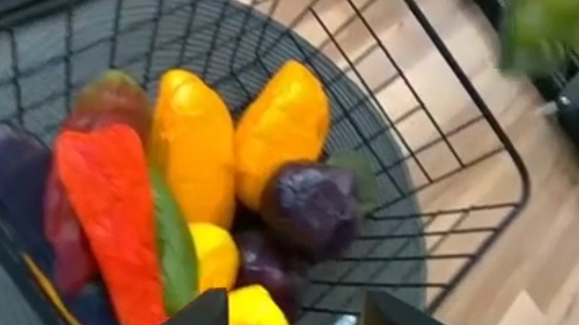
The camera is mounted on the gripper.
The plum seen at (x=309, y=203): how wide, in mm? 58 mm
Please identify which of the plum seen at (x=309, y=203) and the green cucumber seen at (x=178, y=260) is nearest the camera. the green cucumber
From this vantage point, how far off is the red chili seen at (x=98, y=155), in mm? 208 mm
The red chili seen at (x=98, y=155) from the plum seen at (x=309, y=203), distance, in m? 0.132 m
